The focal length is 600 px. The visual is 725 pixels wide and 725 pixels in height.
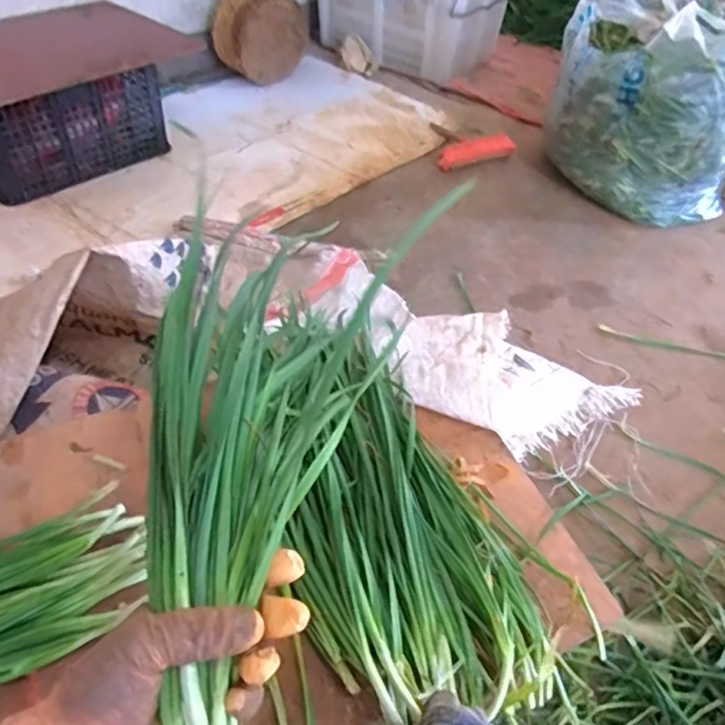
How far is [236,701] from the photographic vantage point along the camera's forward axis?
1.006 feet

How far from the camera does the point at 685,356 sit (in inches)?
50.08

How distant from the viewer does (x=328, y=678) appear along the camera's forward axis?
48.6cm

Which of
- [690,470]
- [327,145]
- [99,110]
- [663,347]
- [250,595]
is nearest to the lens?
[250,595]

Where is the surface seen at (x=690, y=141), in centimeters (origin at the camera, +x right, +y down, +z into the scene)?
(83.5, -56.3, 147.9)

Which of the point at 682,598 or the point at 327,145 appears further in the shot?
the point at 327,145

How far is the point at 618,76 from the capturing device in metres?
1.417

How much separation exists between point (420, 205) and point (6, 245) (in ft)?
3.414

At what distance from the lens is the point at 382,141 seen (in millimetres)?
1992

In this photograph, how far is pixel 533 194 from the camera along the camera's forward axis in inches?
68.54

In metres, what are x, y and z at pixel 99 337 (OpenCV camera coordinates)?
(-0.508, -0.049, 1.181)

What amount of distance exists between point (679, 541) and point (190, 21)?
2.463 metres

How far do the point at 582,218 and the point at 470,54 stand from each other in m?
1.082

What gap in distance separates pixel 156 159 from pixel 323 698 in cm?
165.2

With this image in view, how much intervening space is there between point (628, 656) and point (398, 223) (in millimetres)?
1079

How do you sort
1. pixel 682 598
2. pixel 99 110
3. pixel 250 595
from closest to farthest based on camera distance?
pixel 250 595 < pixel 682 598 < pixel 99 110

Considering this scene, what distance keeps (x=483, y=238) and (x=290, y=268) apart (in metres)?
0.528

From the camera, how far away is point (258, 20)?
2.162 m

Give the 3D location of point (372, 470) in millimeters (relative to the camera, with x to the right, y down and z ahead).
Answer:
(10, 105, 591)

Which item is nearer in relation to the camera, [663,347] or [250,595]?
[250,595]

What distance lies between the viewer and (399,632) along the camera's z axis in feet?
1.575

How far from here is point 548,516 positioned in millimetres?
598

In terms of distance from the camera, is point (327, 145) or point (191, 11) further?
point (191, 11)
